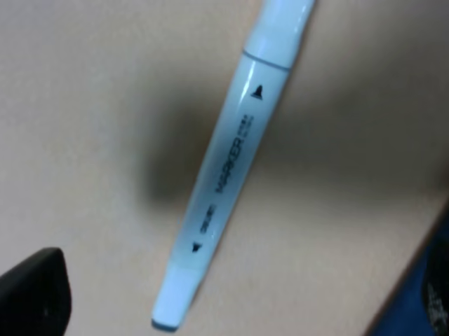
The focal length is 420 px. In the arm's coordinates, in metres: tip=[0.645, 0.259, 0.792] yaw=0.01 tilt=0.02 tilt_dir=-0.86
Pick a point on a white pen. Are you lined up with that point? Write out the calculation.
White pen: pixel (271, 45)
Going straight down, the gripper lands at: (235, 212)
Error right in the picture ≈ 0.011 m
Error up in the picture ≈ 0.060 m
Picture right, in the arm's axes = (cos(yaw), sin(yaw)) = (cos(0.01), sin(0.01)) = (1.000, 0.010)
Picture up, in the arm's axes = (-sin(yaw), cos(yaw)) = (-0.010, 1.000)
Move = error right × picture right + error up × picture up = 0.011 × (1.000, 0.010) + 0.060 × (-0.010, 1.000) = (0.010, 0.060) m
Target = tip + move = (0.645, 0.259) + (0.010, 0.060) = (0.655, 0.319) m
Length of the move = √(0.010² + 0.060²) = 0.061 m
Lined up (within 0.02 m)? 0.061 ≥ 0.02, so no
